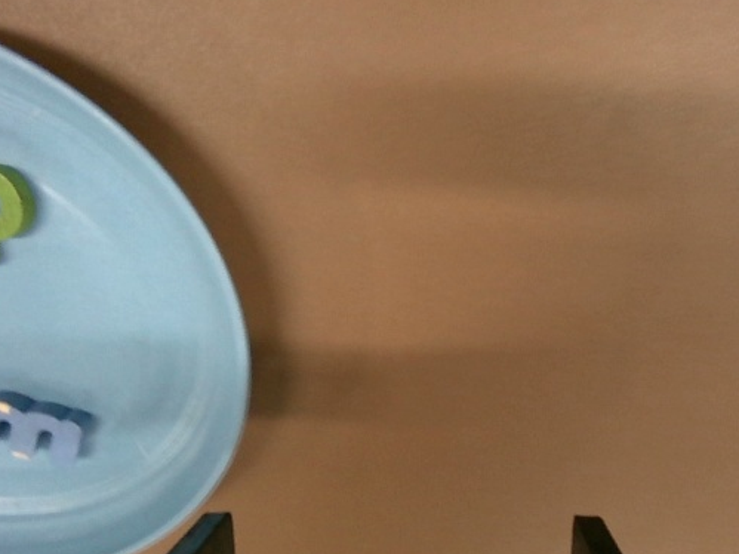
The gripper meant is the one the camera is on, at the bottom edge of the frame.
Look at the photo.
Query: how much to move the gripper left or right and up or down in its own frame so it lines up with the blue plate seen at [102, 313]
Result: Go 11.0 cm left and 6.5 cm up.
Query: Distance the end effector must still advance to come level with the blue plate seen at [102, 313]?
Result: 4.6 cm forward.
